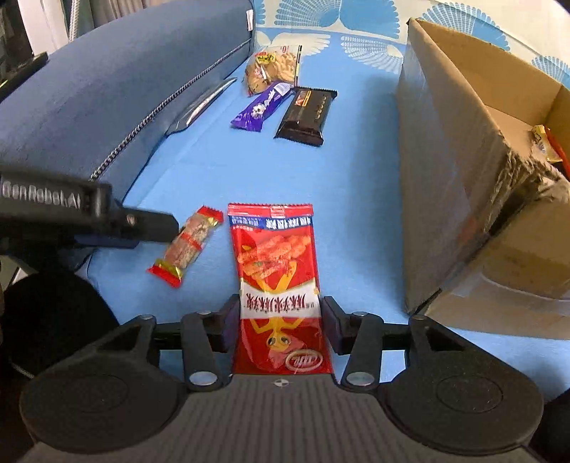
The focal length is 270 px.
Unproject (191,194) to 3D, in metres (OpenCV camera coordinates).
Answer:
(-0.085, -0.041, 0.234)

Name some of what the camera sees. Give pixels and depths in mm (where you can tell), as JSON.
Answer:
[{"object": "black packet", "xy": [306, 112], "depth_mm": 278}, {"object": "red snack packet", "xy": [280, 271], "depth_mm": 152}, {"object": "silver wrapper", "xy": [203, 102], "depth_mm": 330}, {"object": "wrapped snack", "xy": [545, 142]}, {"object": "purple bar", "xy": [262, 107], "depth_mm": 285}, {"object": "dark blue cushion", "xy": [107, 89], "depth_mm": 192}]

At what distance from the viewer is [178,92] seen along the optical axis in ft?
1.00

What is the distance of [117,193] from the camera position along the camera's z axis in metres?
0.23

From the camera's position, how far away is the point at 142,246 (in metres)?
0.21

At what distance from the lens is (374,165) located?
24.8 cm

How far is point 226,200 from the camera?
8.95 inches

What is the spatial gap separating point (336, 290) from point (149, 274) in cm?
14.3

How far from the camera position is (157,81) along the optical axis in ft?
0.84

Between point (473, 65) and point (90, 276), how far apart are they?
522 mm

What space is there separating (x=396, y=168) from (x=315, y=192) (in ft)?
0.30

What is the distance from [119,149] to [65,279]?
14.3 cm

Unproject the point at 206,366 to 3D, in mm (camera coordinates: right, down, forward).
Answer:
(-20, 33, 62)

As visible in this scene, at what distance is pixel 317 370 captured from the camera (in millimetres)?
122

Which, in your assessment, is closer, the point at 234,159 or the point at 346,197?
the point at 346,197

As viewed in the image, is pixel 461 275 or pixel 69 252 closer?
pixel 461 275

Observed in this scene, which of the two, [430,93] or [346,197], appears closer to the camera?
[430,93]

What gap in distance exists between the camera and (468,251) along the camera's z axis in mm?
91
